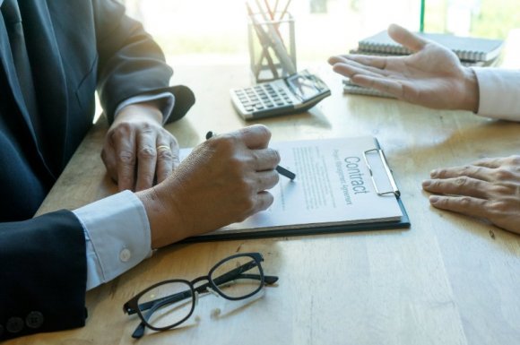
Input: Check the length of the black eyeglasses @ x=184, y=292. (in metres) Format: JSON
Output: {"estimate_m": 0.138}
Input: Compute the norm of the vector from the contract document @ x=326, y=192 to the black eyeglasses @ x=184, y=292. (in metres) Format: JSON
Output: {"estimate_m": 0.214}
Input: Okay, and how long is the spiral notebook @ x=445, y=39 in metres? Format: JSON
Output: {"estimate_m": 0.206}
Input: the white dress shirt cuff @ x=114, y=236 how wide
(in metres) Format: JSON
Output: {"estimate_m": 0.085}
